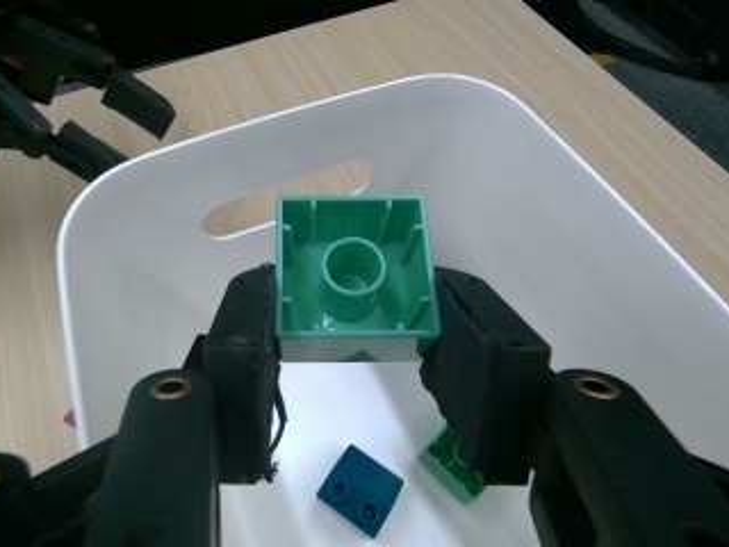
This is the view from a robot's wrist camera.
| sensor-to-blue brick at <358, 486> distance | 228mm. |
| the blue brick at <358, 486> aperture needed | 32mm. |
